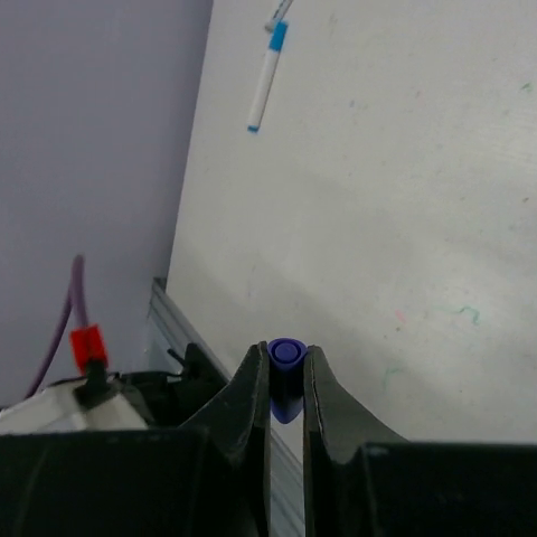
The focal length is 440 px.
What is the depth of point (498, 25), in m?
0.283
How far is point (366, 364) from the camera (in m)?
0.376
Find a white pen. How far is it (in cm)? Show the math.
Position in the image: (279, 33)
Edge pixels: (251, 131), (281, 22)
Size in the image = sqrt((281 - 251)^2 + (131 - 22)^2) = 113 px
True size ≈ 12.1 cm
Distance from the camera = focal length * true size / size in the image = 440 * 12.1 / 113 = 47.1 cm
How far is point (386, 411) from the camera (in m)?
0.357
